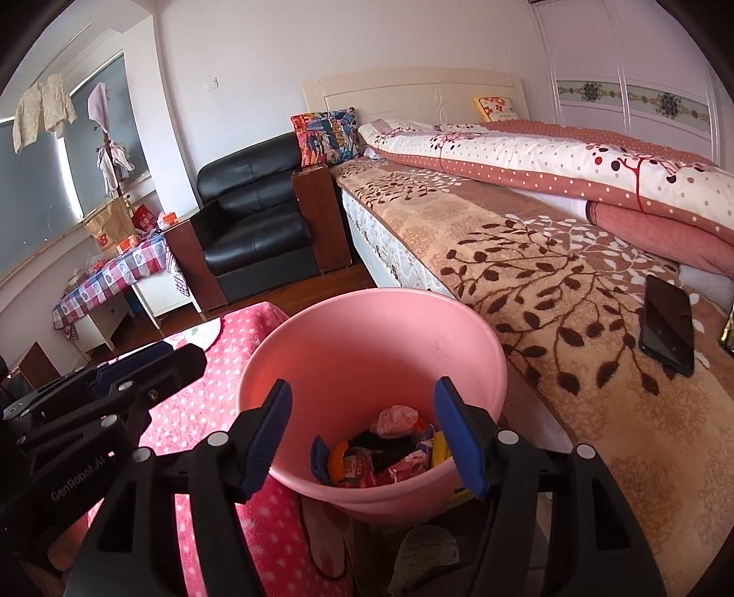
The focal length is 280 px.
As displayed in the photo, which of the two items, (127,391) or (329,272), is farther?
(329,272)

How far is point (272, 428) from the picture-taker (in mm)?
90

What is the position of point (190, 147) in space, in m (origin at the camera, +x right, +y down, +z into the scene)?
(-1.228, -1.160, 1.458)

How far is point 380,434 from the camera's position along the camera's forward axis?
35.7 centimetres

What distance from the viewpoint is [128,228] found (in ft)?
4.527

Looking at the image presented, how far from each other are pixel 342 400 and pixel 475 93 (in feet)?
7.447

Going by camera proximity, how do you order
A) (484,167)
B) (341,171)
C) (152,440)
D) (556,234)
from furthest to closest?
(341,171) → (484,167) → (556,234) → (152,440)

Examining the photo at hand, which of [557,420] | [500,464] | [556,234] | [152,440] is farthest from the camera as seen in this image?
[556,234]

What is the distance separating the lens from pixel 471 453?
73 mm

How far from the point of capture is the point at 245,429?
0.081m

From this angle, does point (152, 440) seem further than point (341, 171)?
No

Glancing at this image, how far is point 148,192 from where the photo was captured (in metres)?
1.529

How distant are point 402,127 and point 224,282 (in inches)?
48.50

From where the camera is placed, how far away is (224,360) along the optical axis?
308 millimetres

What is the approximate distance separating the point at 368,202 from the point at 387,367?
1.803 feet

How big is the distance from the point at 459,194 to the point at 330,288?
2.873 feet

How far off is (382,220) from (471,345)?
465 mm

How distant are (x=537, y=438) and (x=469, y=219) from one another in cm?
36.9

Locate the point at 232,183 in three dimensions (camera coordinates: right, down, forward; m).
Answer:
(-0.839, -0.813, 1.523)

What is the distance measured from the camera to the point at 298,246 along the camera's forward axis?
1.327 meters

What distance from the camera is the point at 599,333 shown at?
19.7 cm

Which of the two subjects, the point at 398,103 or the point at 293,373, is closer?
the point at 293,373

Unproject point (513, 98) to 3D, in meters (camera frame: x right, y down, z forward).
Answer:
(1.204, -1.725, 1.561)
